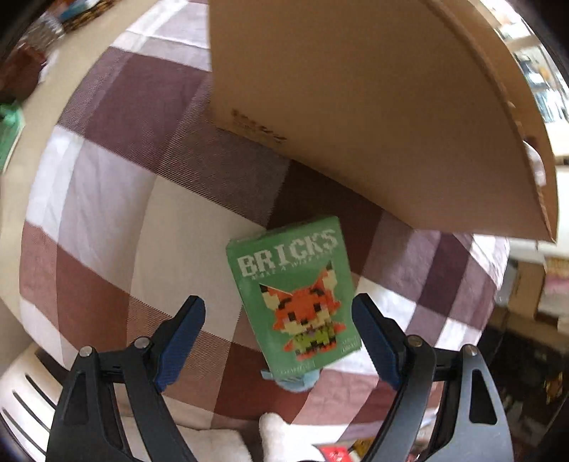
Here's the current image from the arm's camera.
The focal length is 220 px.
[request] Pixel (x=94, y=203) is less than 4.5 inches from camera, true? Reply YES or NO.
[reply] NO.
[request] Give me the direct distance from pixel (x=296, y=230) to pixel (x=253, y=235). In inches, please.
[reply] Straight line: 1.7 inches.
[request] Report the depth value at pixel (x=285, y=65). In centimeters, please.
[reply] Its depth is about 6.8 centimeters.
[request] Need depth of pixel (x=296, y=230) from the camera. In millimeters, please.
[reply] That's 150 millimeters.
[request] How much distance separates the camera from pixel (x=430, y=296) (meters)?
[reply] About 0.225 meters from the camera.
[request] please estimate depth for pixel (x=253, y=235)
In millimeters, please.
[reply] That's 180 millimeters.
